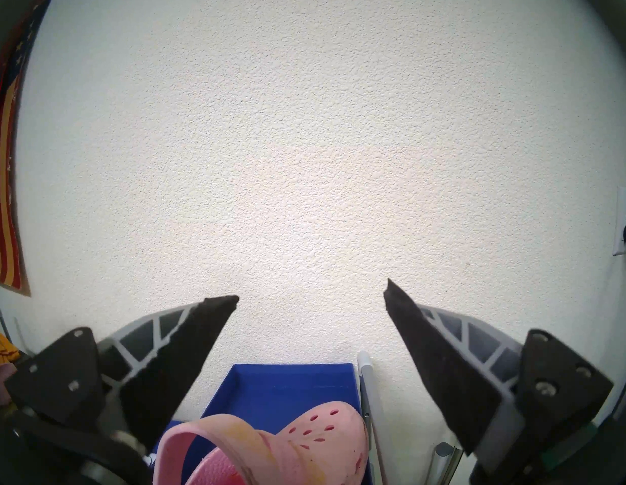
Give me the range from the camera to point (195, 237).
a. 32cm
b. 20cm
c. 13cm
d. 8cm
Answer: a
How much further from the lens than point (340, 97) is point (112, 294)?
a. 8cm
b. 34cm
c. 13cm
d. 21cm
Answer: a
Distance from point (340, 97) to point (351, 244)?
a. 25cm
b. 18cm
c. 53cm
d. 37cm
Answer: b
